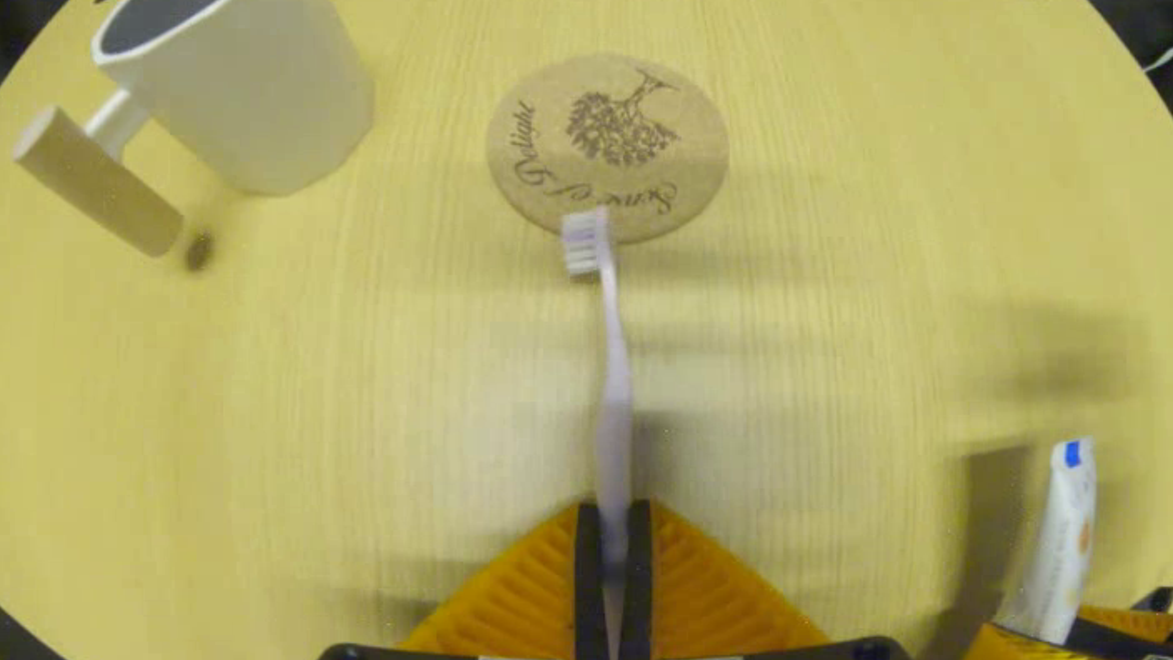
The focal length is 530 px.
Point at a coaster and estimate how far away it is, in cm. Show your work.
Pixel: (570, 142)
Edges: (489, 128), (724, 165)
Apparent size = sqrt((724 - 489)^2 + (165 - 128)^2) = 238 px
Real size: about 9.3 cm
Distance = focal length * real size / apparent size = 530 * 9.3 / 238 = 20.7 cm
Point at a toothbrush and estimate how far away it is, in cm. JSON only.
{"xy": [585, 229], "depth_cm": 17.0}
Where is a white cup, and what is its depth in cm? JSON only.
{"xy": [222, 45], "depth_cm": 10.6}
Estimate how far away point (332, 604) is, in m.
0.137
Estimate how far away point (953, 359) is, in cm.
17.2
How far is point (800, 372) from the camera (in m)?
0.170
